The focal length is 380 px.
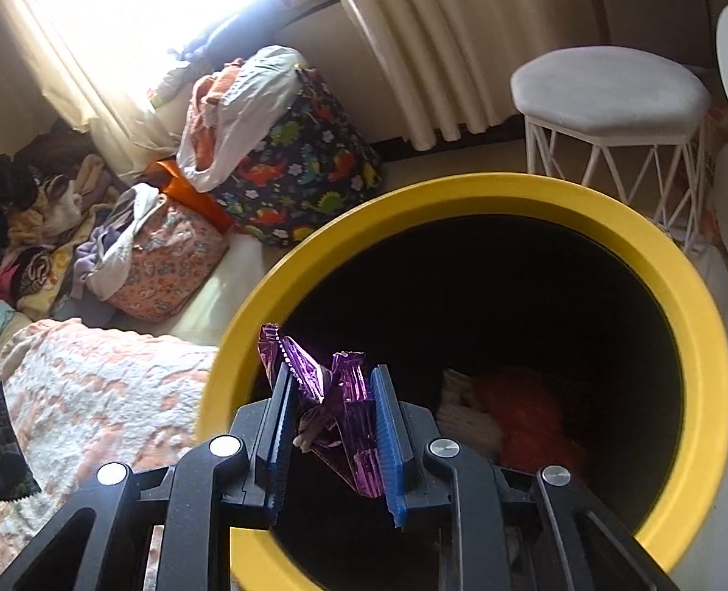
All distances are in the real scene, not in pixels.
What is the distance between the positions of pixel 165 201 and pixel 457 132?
3.668 feet

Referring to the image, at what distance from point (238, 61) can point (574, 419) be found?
4.096 feet

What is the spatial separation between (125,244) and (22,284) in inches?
26.49

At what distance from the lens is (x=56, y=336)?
457 mm

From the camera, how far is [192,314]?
1288 millimetres

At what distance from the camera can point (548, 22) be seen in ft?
2.293

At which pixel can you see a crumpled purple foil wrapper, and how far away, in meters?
(336, 420), 0.108 meters

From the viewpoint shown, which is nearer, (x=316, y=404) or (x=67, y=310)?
(x=316, y=404)

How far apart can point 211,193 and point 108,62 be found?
2.945ft

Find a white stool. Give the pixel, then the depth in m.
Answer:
(610, 109), 0.368 m

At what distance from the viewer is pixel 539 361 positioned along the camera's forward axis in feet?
0.966

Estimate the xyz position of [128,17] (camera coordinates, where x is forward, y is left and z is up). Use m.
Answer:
(1.171, 1.125, 1.367)

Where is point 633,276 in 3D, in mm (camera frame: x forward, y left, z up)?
(166, -149, 9)

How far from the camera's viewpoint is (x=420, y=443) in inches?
3.28

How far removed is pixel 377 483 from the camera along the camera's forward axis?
9.8 centimetres

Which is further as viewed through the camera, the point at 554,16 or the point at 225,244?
the point at 225,244

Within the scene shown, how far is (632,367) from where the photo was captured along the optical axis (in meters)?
0.177

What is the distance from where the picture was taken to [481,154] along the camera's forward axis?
1151 millimetres

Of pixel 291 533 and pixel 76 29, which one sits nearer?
pixel 291 533
